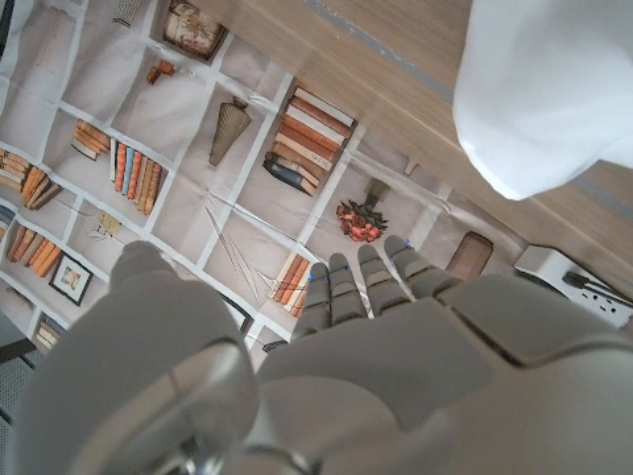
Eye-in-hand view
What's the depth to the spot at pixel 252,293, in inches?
24.2 in

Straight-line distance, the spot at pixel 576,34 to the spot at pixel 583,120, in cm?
3.8 cm

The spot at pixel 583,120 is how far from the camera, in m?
0.142 m

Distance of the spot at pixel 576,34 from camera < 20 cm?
yes

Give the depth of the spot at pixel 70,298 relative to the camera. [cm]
71.4 cm

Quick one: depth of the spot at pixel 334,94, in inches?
20.3 in

